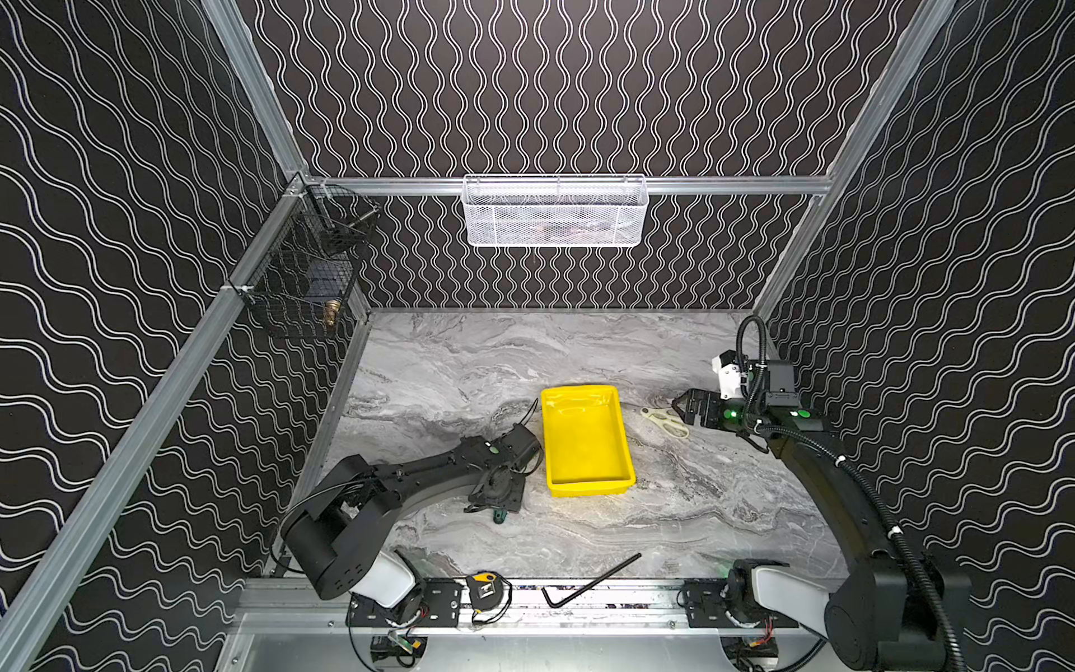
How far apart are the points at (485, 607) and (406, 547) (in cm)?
19.8
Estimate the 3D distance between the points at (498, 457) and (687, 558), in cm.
45.7
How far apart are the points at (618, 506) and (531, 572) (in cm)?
22.1
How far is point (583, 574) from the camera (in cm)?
79.3
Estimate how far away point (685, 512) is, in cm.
86.7
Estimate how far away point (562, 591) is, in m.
0.78
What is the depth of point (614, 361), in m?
1.12
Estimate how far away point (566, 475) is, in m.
0.93
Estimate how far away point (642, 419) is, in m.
1.00
